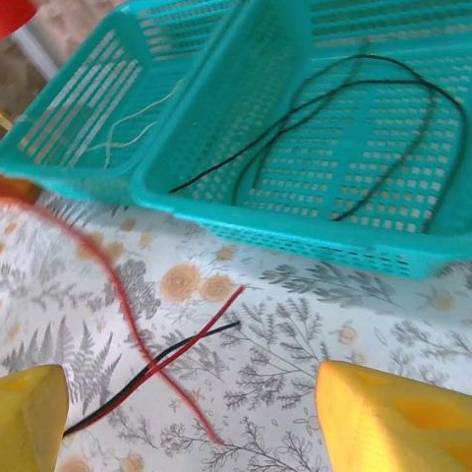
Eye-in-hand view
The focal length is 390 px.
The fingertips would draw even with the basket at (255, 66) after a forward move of 39.5 cm.
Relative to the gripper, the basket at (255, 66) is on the right.
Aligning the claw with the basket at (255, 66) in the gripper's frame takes 7.8 cm to the right and 6.3 cm up.
